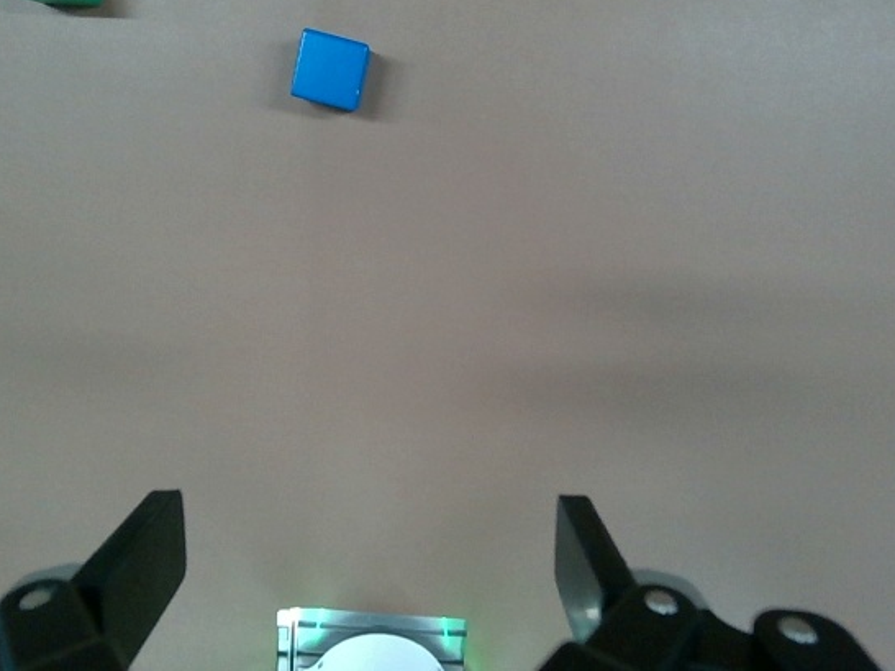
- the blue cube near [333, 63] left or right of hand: Left.
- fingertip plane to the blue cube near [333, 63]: 0.331 m.
